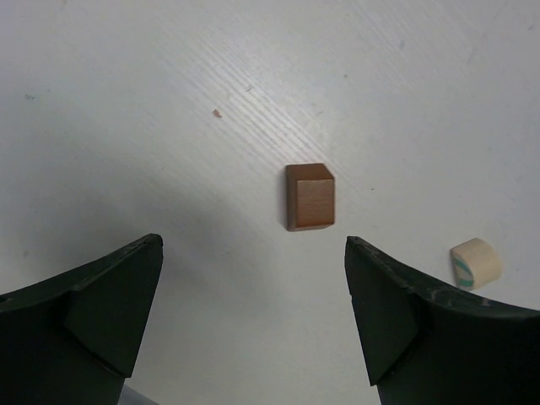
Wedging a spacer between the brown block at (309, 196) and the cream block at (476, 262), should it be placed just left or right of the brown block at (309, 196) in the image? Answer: Right.
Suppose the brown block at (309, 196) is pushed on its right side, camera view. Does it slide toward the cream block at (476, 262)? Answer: No.
